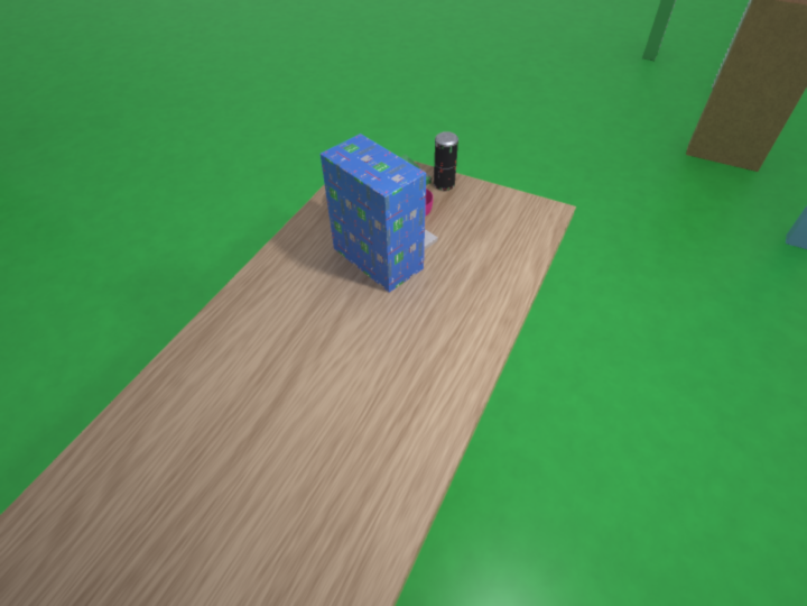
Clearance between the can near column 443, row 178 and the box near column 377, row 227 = 213 mm
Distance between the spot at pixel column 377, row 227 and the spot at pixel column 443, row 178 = 362 mm
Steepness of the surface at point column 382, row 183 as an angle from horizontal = 0°
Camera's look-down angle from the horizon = 49°
